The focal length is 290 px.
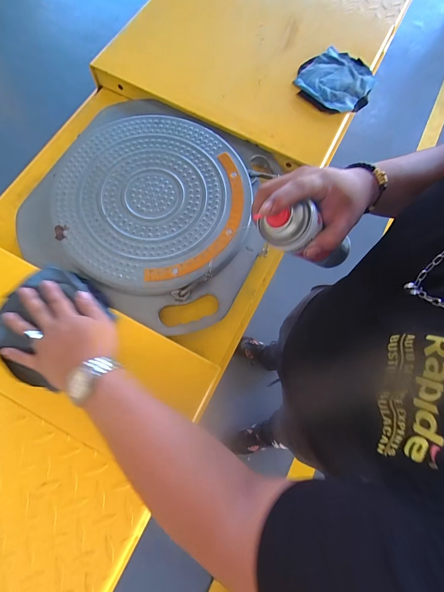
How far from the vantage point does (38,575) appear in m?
0.35

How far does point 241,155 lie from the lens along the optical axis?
0.55 metres

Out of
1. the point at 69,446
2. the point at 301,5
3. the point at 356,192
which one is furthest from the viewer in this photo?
the point at 301,5

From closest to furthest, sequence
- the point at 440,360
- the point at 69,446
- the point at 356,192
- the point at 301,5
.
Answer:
the point at 440,360 < the point at 356,192 < the point at 69,446 < the point at 301,5

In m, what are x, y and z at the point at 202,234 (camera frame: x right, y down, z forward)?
(-0.032, -0.100, 0.482)

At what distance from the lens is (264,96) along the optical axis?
56.5 centimetres

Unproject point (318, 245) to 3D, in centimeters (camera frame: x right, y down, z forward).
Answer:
(10.6, -5.5, 32.2)

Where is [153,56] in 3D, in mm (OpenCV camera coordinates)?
(-141, -493, 608)

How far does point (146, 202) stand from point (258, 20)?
1.591ft

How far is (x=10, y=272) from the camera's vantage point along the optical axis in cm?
44.0

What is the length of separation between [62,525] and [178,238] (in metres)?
0.41

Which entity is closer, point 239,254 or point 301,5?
point 239,254

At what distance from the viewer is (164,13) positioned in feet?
1.99

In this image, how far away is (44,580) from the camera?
1.130 ft

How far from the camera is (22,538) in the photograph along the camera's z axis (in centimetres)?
35.4

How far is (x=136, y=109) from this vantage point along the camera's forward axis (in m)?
0.55

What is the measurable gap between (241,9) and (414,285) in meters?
0.71

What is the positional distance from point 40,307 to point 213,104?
46.5 centimetres

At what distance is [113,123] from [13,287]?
0.33m

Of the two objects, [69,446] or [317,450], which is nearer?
[69,446]

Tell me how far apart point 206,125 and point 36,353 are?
0.47 m

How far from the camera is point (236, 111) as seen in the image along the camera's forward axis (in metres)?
0.55

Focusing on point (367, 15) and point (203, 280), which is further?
point (367, 15)
